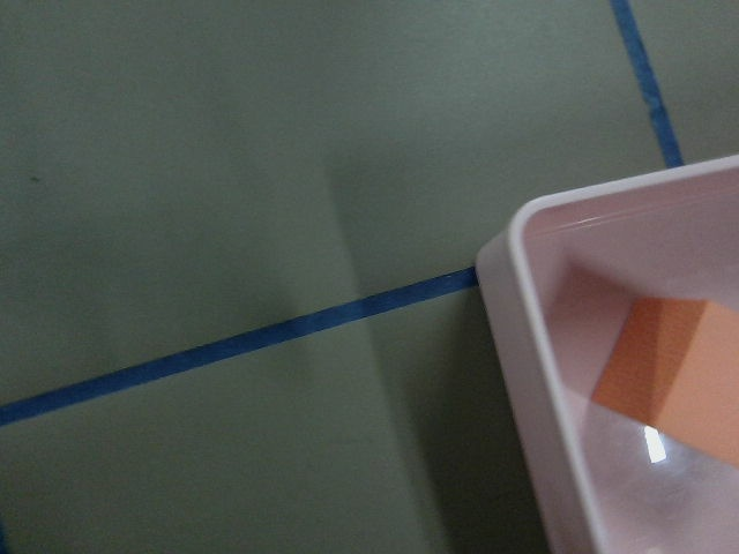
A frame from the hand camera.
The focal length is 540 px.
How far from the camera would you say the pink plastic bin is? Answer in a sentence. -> It's roughly 11.1 in from the lens.
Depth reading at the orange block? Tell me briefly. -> Depth: 9.0 in.
